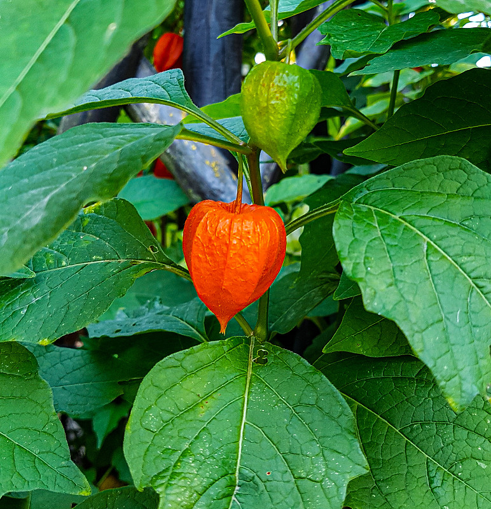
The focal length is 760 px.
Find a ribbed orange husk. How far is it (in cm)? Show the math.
Location: (232, 254)
Opposite edges: (222, 332), (243, 203)
Span in pixels = √((243 - 222)² + (332 - 203)²) = 131 px
Real span ≈ 5.2 cm
Depth = focal length × real span / span in pixels = 760 × 5.2 / 131 = 30.2 cm
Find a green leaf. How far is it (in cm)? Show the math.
Location: (100, 368)
Opposite edges: (49, 383), (194, 341)
Span in pixels = √((194 - 49)² + (383 - 341)²) = 151 px
Real span ≈ 7.7 cm
Depth = focal length × real span / span in pixels = 760 × 7.7 / 151 = 38.8 cm
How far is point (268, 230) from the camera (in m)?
0.302
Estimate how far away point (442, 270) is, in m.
0.279
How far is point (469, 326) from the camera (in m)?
0.272
